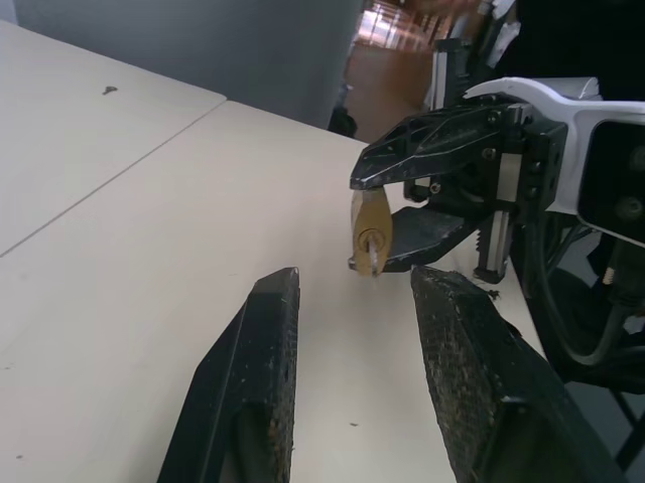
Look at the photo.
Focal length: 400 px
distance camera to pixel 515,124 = 14.6cm
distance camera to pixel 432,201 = 17.6cm
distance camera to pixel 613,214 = 14.8cm
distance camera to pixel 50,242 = 25.0cm
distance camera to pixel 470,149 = 14.1cm
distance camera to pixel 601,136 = 14.5cm
